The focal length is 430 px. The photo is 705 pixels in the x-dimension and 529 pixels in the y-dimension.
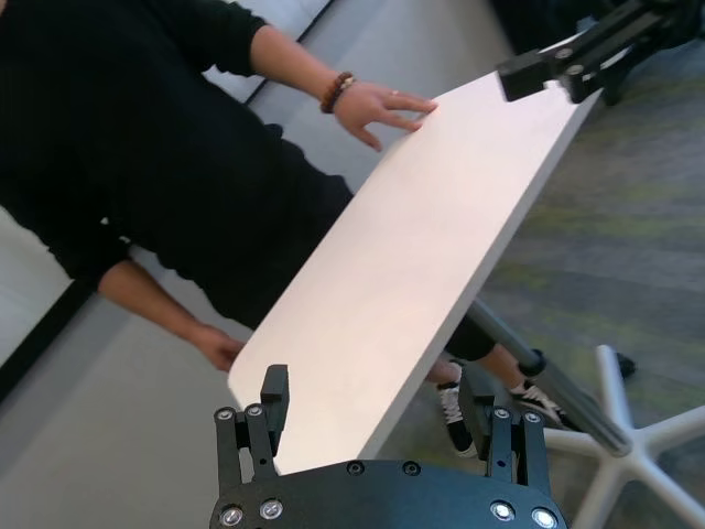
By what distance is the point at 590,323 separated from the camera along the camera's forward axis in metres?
1.16

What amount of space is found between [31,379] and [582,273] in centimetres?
156.9

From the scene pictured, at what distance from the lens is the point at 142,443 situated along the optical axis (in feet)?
4.23

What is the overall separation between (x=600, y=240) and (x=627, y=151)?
0.39 meters

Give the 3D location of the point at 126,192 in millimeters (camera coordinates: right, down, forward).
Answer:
(-384, -133, 746)

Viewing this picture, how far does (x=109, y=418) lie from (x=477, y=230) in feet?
4.08

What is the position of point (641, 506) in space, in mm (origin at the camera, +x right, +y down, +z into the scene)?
(582, 469, 847)

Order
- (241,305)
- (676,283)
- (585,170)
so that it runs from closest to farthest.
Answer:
(241,305)
(676,283)
(585,170)

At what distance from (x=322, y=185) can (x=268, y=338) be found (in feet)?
1.24

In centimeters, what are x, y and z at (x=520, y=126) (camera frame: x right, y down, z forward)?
(19.5, -16.1, 48.5)

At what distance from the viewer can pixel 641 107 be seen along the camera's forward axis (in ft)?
5.00

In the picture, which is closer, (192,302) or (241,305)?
(241,305)

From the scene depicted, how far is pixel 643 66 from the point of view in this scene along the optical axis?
1.65 metres

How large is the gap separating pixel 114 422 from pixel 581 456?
1.24 meters

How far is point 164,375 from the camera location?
1288 millimetres

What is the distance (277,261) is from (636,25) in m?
0.74

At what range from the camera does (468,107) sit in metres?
0.63

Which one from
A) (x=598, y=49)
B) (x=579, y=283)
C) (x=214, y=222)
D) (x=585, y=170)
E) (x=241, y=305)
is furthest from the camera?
(x=585, y=170)

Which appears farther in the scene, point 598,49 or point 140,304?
point 140,304

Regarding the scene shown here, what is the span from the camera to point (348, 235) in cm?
67.2

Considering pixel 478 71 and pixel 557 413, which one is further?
pixel 478 71

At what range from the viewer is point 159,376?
1.28 meters

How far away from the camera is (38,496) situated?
118.5 cm
